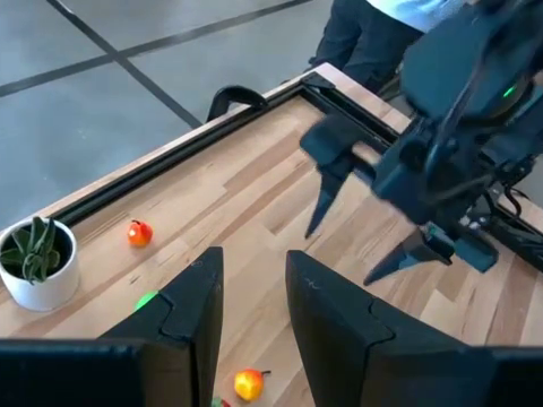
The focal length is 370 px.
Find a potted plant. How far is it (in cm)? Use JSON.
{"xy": [35, 248], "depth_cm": 35.5}
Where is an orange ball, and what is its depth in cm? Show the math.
Position in the image: (249, 378)
Edges: (234, 384), (263, 384)
Size in pixels = 263 - 234 = 29 px
Real size ≈ 3.0 cm
Depth = focal length · real size / size in pixels = 370 · 3.0 / 29 = 38.3 cm
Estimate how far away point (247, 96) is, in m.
0.677
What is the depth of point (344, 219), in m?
0.591
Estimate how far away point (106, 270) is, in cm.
44.5
